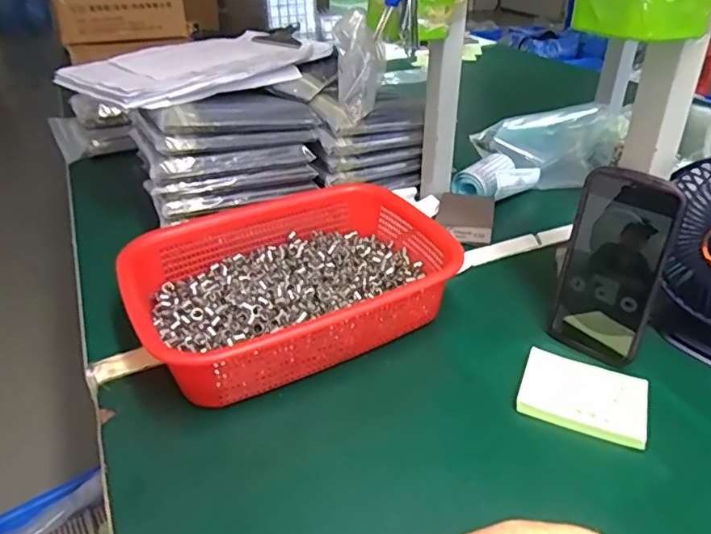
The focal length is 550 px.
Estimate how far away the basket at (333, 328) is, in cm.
52.7
